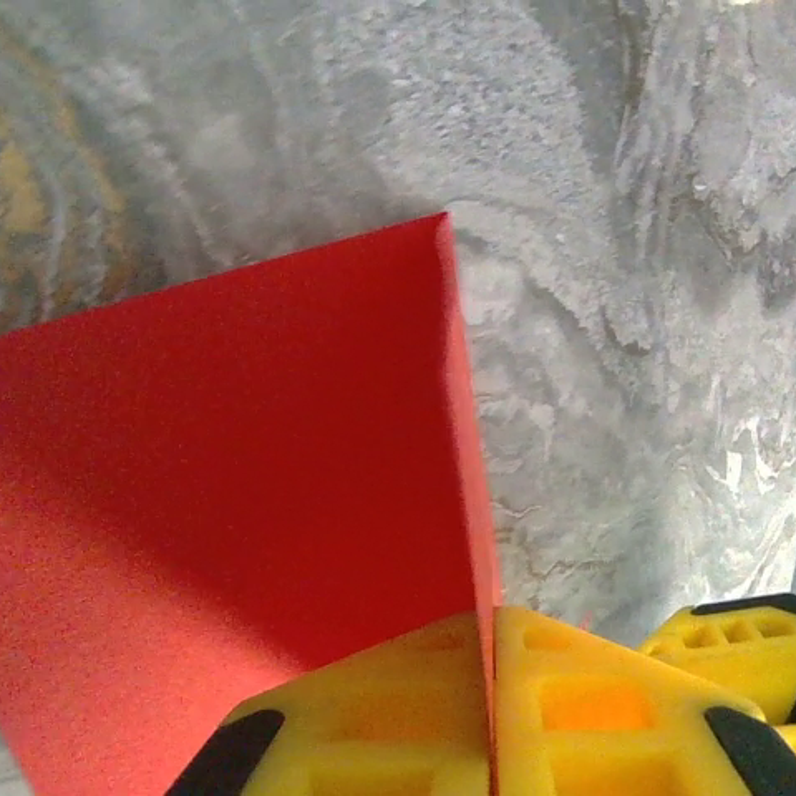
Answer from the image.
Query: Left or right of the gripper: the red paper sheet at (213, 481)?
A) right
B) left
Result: B) left
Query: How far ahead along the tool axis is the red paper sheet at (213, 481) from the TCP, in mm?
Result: 15 mm
